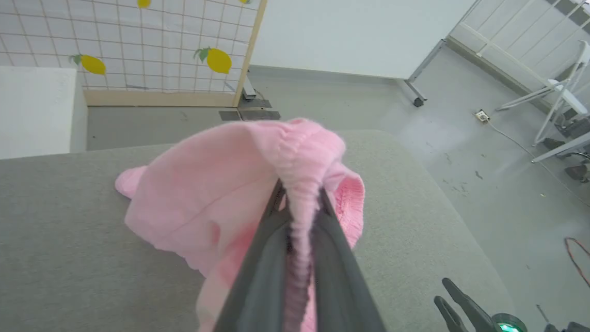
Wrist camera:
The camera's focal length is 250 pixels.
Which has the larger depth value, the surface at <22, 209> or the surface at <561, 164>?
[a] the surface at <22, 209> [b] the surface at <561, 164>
[b] the surface at <561, 164>
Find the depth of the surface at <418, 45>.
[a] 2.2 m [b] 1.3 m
[b] 1.3 m
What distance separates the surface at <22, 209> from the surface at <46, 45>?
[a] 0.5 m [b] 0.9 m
[a] 0.5 m
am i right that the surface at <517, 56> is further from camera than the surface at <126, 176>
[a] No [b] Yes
[b] Yes
